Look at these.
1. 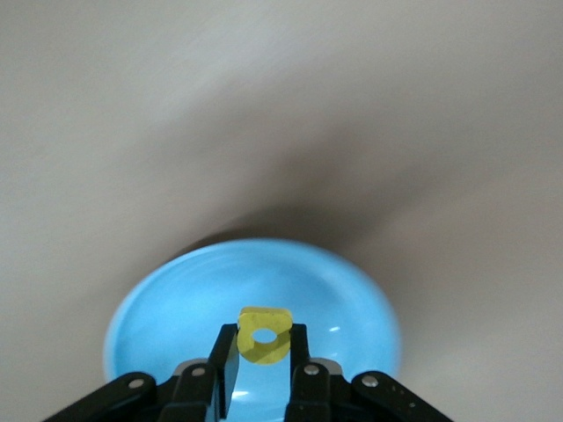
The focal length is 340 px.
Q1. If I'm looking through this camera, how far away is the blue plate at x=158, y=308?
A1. 9.0 inches

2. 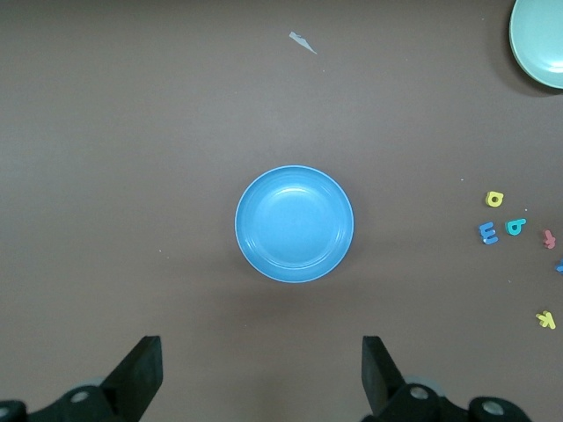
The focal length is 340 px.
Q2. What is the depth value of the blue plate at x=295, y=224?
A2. 22.9 inches

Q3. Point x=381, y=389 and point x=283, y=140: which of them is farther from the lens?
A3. Point x=283, y=140

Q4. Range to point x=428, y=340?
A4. 24.0 inches

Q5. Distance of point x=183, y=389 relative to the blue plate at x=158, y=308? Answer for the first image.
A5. 5.3 inches

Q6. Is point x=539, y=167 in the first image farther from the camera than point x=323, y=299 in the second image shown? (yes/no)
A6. No

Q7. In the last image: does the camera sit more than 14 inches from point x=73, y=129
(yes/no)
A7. Yes

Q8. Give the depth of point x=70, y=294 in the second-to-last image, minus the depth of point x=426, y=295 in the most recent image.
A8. -14.4 inches

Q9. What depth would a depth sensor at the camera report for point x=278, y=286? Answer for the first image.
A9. 9.2 inches

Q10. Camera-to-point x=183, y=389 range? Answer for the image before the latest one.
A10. 4.2 inches

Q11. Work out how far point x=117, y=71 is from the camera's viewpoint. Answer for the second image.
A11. 22.4 inches

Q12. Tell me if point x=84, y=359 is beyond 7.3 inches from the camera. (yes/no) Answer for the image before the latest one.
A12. Yes

